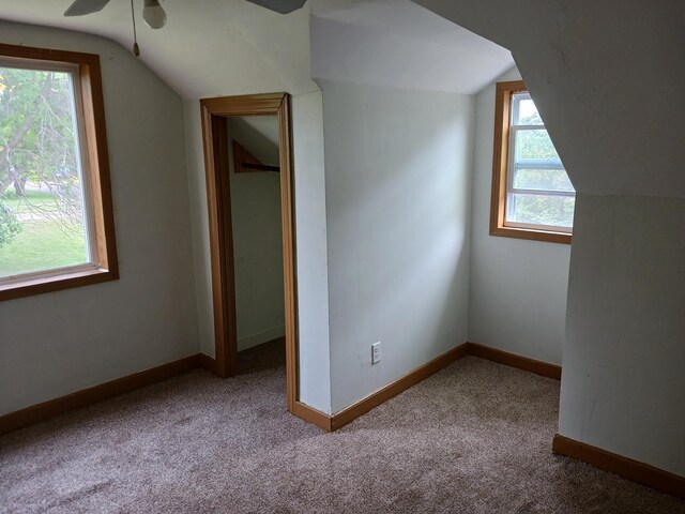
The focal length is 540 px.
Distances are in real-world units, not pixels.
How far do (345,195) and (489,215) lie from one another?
131 centimetres

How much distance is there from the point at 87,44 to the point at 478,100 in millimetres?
2334

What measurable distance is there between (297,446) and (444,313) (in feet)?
4.55

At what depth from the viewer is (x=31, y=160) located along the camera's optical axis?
2867 millimetres

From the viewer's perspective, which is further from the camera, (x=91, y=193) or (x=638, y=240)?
(x=91, y=193)

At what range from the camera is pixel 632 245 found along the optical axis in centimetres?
228

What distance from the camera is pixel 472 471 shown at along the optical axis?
8.11 feet

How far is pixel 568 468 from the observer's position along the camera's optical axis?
2482mm

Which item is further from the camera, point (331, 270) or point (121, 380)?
point (121, 380)

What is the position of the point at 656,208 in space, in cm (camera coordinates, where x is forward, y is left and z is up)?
(220, -128, 20)

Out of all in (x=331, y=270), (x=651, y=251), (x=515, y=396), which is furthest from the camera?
(x=515, y=396)

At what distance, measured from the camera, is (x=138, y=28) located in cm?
266

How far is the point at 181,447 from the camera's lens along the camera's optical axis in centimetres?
271

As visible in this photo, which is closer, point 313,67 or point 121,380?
point 313,67

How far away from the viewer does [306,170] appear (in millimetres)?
2668

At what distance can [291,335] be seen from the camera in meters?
2.93

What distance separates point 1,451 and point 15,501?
48 centimetres

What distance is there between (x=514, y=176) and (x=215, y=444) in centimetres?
240

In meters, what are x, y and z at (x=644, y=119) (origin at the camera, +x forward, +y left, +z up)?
(1.90, -1.07, 0.48)

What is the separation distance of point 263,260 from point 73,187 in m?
1.40

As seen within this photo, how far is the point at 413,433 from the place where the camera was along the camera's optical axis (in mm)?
2799

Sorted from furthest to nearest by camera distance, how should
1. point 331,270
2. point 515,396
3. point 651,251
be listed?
point 515,396
point 331,270
point 651,251

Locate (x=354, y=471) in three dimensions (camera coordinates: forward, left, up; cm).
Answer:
(248, -6, -99)
